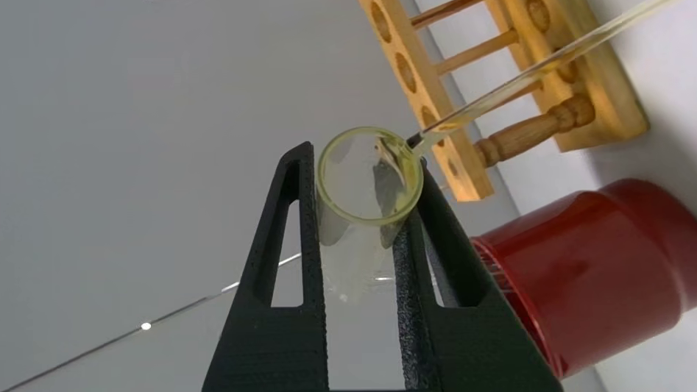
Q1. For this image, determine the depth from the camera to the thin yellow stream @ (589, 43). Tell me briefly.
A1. About 8.9 inches.

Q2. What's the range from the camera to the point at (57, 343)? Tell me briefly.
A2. Depth: 16.5 inches.

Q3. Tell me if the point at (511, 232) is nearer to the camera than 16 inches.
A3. yes

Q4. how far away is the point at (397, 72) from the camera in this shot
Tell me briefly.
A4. Approximately 10.0 inches.

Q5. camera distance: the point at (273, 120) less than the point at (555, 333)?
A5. no

